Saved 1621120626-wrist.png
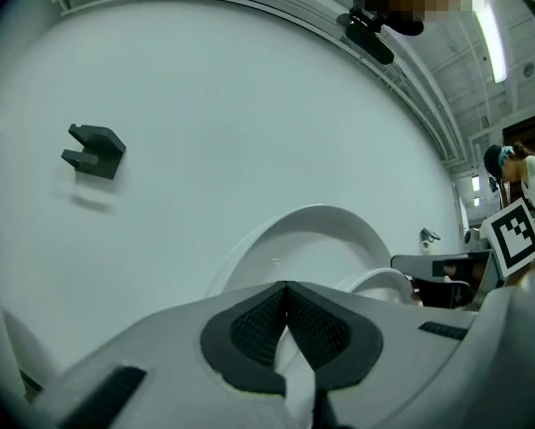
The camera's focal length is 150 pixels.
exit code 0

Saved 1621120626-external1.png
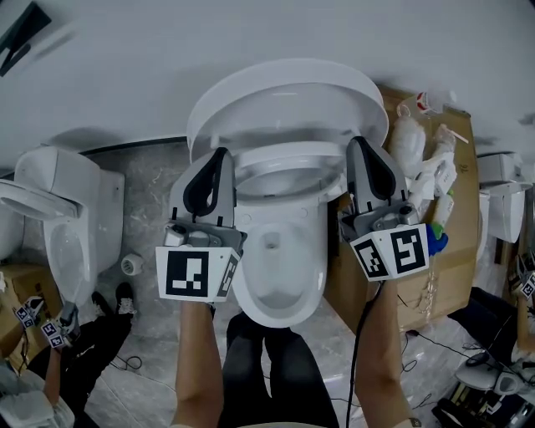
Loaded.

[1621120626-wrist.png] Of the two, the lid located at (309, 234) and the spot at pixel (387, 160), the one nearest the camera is the lid located at (309, 234).
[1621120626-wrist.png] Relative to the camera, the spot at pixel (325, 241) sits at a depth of 21.0 cm.
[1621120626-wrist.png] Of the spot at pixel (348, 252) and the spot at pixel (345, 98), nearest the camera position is the spot at pixel (348, 252).
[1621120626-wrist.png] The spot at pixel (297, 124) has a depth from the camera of 46.6 cm.
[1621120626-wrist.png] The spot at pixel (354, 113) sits 62.3 cm from the camera.
